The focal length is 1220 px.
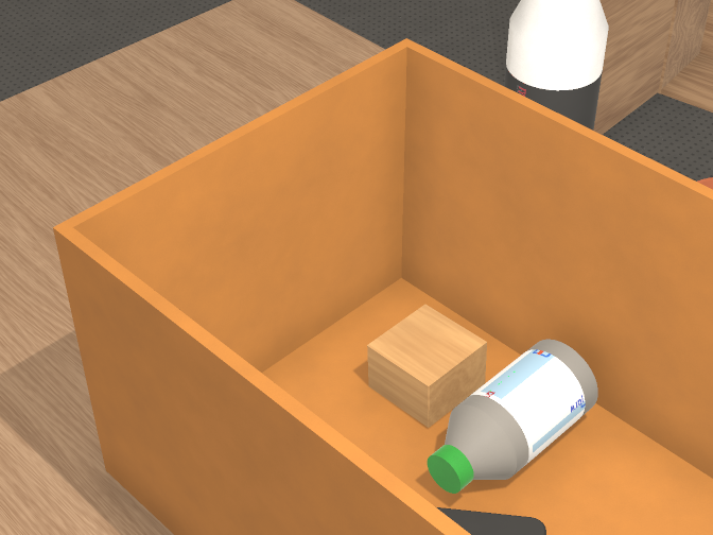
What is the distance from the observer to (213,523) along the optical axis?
29.36 inches

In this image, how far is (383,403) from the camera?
89.4cm

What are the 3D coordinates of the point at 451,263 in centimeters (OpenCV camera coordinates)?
(7.3, -0.3, 94.0)

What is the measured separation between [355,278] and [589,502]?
0.252 metres

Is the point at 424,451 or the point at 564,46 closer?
the point at 424,451

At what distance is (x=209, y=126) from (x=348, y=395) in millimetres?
380

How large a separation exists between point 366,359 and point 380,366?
1.92 inches

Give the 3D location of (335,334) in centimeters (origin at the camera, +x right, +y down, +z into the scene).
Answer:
(-1.6, 5.3, 94.9)

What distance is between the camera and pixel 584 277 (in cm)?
83.7

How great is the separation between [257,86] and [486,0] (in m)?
1.589

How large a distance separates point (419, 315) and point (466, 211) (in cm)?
8.4

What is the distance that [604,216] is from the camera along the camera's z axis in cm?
79.5

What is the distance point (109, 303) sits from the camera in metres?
0.698

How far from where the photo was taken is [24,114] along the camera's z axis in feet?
3.902

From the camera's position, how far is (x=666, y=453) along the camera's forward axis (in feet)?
2.811

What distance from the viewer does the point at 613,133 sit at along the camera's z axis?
2318mm

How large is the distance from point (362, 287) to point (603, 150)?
26.2cm

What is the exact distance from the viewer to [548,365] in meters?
0.839

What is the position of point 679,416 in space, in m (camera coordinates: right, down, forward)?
(0.221, 0.102, 0.834)
